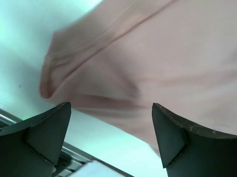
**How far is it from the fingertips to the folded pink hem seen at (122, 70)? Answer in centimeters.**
4.7 centimetres

